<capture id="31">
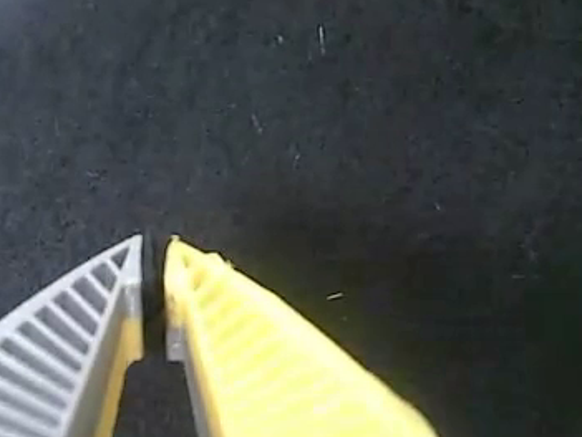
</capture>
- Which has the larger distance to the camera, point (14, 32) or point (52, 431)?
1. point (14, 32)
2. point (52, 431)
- 1. point (14, 32)
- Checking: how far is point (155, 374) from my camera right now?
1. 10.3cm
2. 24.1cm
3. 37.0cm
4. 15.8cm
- 4. 15.8cm
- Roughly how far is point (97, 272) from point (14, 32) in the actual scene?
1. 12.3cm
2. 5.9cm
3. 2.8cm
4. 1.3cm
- 2. 5.9cm
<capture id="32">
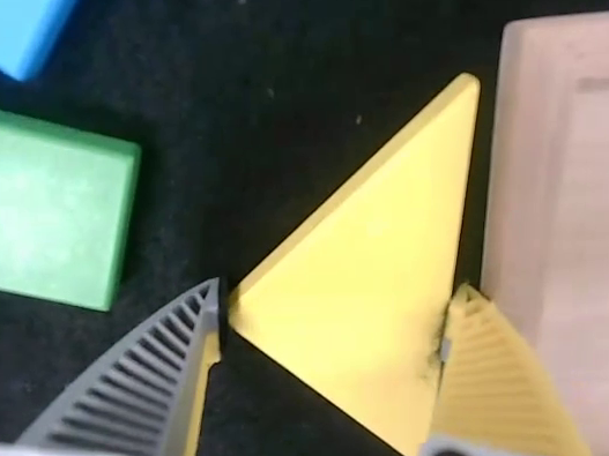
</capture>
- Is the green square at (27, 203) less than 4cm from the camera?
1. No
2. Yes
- 1. No
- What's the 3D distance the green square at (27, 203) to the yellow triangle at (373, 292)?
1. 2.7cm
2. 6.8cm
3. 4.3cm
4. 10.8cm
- 2. 6.8cm
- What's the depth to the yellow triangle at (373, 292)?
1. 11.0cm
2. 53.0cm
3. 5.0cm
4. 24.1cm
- 1. 11.0cm
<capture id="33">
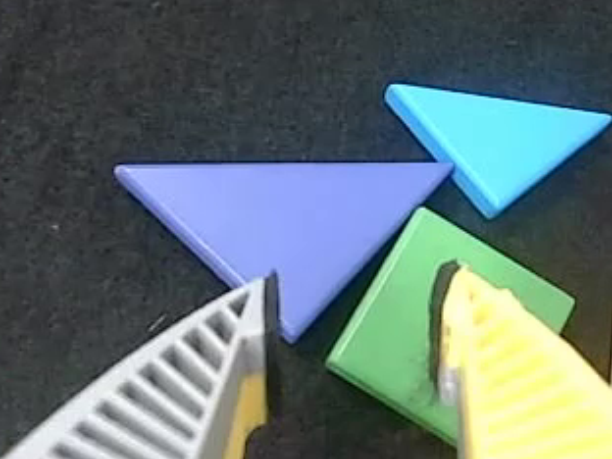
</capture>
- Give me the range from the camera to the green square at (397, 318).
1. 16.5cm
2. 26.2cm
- 1. 16.5cm
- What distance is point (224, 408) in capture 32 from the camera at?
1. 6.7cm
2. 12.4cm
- 2. 12.4cm
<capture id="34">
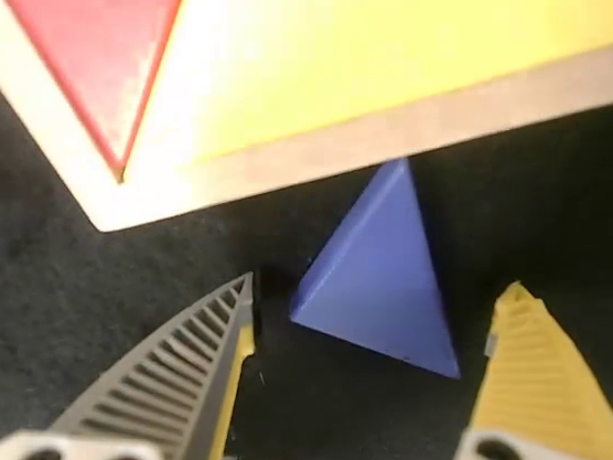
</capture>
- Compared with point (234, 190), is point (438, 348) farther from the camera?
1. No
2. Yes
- 2. Yes
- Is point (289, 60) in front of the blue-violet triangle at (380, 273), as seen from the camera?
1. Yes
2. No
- 1. Yes
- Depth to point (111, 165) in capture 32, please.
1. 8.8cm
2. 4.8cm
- 1. 8.8cm
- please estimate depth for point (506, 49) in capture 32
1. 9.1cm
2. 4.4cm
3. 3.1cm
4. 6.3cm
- 1. 9.1cm
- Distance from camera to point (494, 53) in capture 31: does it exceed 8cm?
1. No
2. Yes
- 2. Yes
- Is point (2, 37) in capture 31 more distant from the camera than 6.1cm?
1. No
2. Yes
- 2. Yes
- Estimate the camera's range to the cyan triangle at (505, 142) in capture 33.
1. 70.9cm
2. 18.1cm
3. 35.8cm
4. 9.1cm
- 2. 18.1cm
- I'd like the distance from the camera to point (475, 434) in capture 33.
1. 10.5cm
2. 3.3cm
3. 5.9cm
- 1. 10.5cm
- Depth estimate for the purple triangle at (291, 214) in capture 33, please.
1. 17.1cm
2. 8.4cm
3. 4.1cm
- 1. 17.1cm
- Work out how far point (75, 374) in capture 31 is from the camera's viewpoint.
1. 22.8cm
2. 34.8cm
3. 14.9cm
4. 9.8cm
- 4. 9.8cm
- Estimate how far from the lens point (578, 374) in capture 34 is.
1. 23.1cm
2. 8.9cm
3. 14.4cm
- 2. 8.9cm
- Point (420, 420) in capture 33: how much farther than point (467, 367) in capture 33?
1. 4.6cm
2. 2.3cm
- 1. 4.6cm
